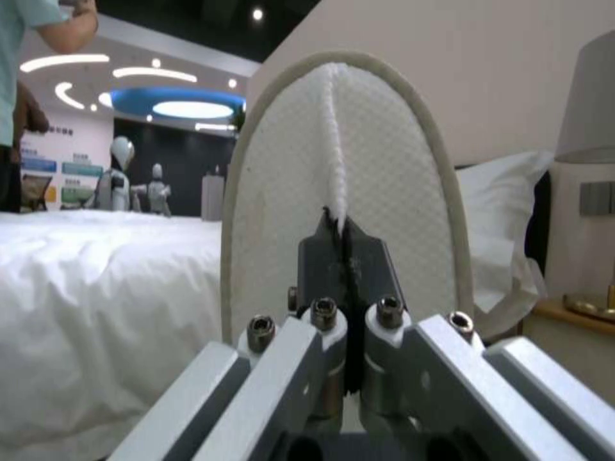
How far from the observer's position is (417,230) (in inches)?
5.45

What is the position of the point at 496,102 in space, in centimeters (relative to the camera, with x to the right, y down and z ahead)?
(88.6, -46.0, 145.6)

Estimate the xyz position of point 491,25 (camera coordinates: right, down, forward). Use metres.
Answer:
(0.883, -0.750, 1.495)

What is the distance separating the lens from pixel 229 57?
17.888 feet

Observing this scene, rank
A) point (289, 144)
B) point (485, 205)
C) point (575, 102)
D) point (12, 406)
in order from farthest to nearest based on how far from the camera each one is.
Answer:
point (485, 205)
point (575, 102)
point (12, 406)
point (289, 144)

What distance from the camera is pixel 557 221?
49.10 inches

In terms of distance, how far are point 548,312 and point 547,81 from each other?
802mm

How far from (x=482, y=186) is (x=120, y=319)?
132.6 cm

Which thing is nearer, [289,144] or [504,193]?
[289,144]

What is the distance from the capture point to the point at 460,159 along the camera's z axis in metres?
1.59

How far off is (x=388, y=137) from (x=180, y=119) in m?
6.31

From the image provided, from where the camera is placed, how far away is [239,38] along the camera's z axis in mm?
5500

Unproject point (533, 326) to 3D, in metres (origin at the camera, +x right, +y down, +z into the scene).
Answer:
(0.681, 0.215, 0.936)

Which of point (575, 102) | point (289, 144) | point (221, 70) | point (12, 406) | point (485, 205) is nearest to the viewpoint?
point (289, 144)

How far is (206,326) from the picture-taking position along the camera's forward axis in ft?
1.76

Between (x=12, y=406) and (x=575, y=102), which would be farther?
(x=575, y=102)

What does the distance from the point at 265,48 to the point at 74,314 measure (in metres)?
5.72

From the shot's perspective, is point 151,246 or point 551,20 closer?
point 151,246

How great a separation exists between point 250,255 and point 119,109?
261.51 inches

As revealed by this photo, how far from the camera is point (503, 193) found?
49.03 inches

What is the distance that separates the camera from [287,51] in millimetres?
3315

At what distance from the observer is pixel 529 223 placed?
4.143 feet

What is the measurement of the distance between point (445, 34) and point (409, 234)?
6.256 ft
